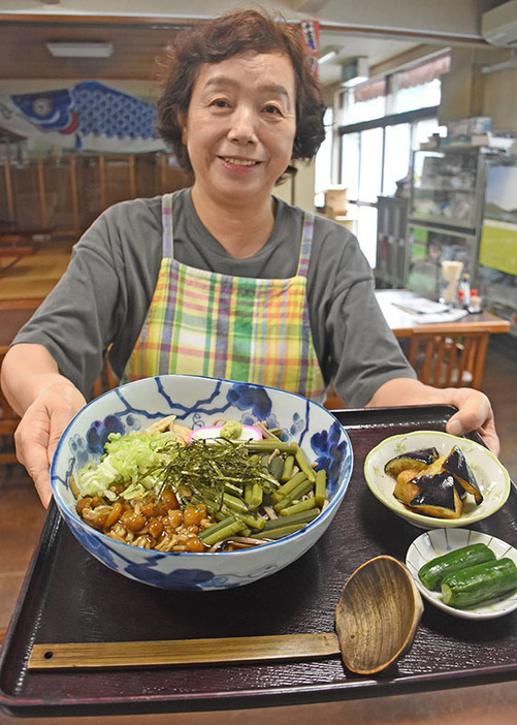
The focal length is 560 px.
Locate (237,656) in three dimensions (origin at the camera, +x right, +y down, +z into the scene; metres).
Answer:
(-0.02, 0.33, 0.63)

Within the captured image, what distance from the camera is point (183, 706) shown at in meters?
0.59

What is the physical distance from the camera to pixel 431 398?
121 centimetres

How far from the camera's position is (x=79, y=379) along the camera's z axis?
1324 mm

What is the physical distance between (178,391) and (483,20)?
514 centimetres

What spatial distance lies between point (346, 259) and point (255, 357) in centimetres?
37

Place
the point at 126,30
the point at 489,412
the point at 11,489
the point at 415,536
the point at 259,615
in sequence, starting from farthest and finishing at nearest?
the point at 126,30 → the point at 11,489 → the point at 489,412 → the point at 415,536 → the point at 259,615

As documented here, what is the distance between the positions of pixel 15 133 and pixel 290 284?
2700 millimetres

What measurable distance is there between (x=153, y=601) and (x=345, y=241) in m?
1.10

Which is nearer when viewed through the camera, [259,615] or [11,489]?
[259,615]

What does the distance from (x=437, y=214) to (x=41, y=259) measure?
14.5 ft

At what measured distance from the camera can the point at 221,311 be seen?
1473 millimetres

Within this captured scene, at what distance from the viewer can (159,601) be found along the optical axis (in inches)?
28.2

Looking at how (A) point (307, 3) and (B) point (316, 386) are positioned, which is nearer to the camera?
(B) point (316, 386)

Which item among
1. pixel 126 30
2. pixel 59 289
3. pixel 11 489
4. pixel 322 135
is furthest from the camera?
pixel 126 30

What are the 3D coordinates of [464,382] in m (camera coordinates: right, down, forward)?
(1.26, 0.12, 3.39)

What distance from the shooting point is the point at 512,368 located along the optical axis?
5.07 m

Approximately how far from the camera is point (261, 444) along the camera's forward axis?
0.97 metres

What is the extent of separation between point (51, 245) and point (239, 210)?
2.42m

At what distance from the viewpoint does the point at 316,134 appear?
1646 millimetres

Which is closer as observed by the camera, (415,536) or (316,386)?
(415,536)

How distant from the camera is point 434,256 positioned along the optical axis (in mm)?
6391

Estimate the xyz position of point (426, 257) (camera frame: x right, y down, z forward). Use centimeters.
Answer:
(200, -125, 661)
